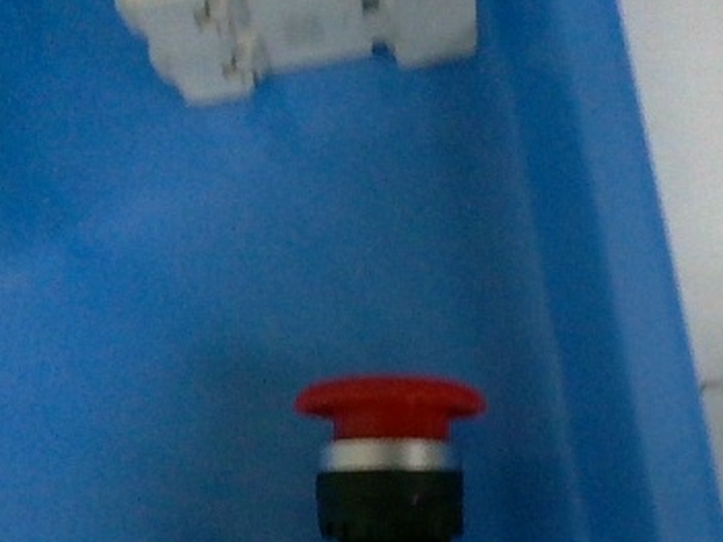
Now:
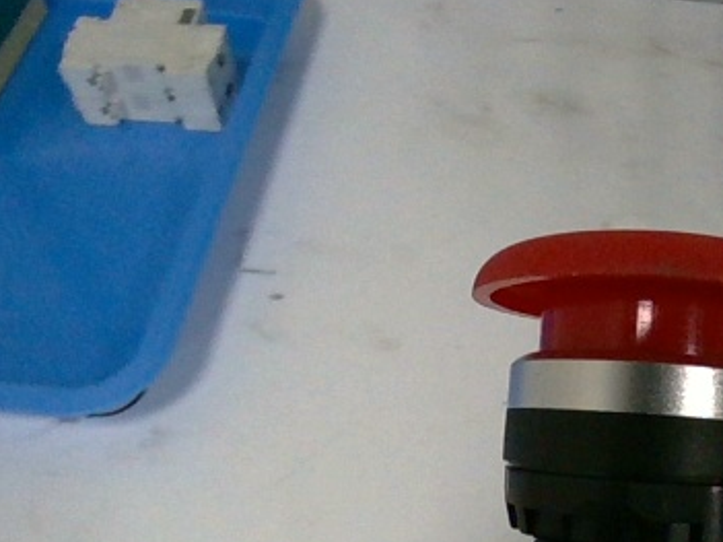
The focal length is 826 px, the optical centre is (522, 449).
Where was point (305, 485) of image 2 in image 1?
out of view
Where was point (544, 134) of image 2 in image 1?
out of view
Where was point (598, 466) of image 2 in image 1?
moved
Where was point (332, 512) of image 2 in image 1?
out of view
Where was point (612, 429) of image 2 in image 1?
moved
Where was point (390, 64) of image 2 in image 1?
out of view
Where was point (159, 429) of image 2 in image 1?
out of view
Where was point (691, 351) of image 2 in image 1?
moved
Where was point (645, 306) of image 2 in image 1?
moved
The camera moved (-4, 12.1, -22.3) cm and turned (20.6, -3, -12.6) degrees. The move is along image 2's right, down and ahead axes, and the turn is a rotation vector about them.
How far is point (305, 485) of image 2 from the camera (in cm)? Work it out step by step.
Match in image 1: out of view, so can't triangulate
Depth: about 34.9 cm
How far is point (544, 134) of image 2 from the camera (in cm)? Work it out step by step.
Match in image 1: out of view, so can't triangulate
Depth: about 48.2 cm
